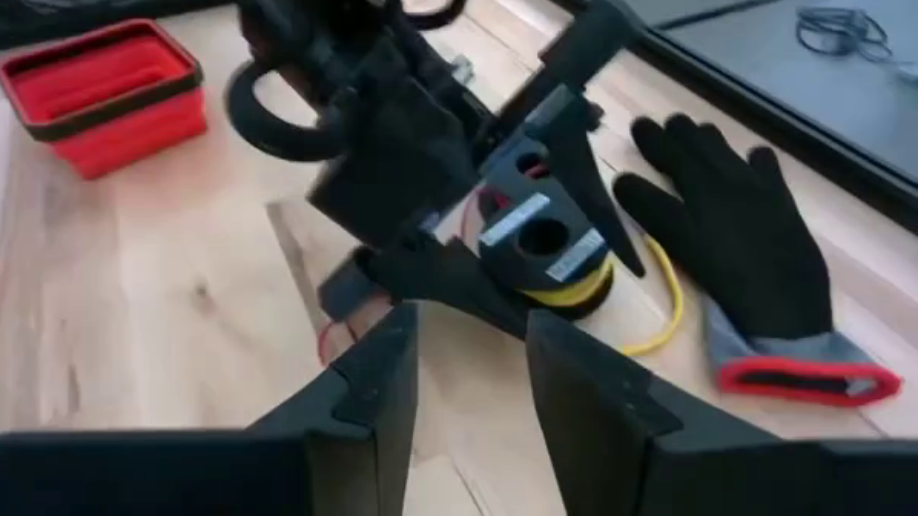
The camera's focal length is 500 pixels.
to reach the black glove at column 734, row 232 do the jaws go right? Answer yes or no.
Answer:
Yes.
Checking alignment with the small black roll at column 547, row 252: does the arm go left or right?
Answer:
Right.
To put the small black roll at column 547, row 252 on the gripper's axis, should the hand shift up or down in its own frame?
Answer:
Down.
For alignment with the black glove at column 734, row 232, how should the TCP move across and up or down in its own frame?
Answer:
Right by 16.9 centimeters, then down by 4.1 centimeters.
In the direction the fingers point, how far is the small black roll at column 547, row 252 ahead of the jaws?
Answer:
10.7 centimeters.
